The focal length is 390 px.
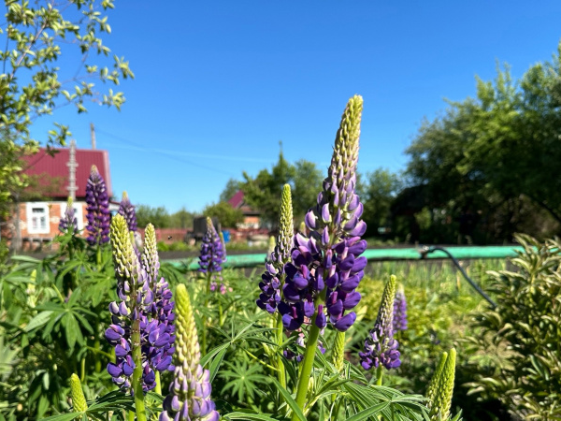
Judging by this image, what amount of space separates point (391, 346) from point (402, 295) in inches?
32.9

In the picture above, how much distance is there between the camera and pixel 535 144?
886 inches

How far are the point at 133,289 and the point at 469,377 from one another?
10.9 feet

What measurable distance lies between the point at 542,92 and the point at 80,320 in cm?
2491

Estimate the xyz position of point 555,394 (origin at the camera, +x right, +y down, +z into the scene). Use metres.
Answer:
(1.76, 1.18, 2.67)

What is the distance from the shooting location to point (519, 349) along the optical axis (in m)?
3.13

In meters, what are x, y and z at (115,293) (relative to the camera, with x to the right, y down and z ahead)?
(-0.99, 0.50, 2.30)

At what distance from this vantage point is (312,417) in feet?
7.72

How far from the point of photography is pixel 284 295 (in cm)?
112

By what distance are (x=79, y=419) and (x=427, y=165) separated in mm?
31127

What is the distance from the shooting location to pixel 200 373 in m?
0.89

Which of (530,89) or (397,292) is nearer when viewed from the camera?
(397,292)

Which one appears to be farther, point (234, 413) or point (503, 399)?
point (503, 399)

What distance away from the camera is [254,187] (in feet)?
97.3

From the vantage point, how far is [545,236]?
81.5ft

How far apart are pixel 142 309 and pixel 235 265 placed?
5.89 m

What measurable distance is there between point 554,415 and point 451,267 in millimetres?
6995

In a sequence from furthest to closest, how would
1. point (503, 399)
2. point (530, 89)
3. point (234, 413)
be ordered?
point (530, 89), point (503, 399), point (234, 413)

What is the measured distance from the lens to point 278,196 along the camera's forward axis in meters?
29.6

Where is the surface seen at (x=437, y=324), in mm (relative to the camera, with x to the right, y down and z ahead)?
(2026, 1482, 5305)

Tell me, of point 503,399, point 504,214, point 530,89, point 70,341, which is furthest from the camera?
point 504,214

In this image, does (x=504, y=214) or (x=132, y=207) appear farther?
(x=504, y=214)

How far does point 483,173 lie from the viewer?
25.8 m
